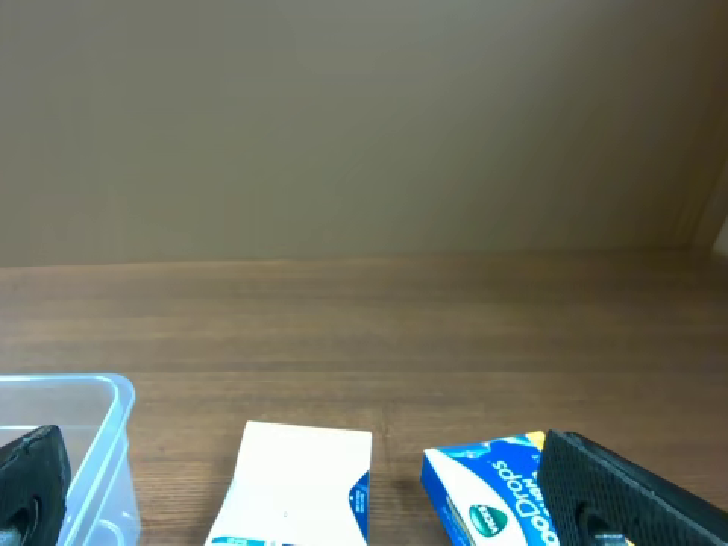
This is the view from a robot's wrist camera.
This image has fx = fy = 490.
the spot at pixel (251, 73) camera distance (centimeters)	52.8
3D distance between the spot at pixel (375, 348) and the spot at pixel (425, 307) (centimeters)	9.6
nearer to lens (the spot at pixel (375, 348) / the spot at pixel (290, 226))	spot at pixel (375, 348)
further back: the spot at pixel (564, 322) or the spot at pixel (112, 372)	spot at pixel (564, 322)
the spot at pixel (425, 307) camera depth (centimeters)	53.4
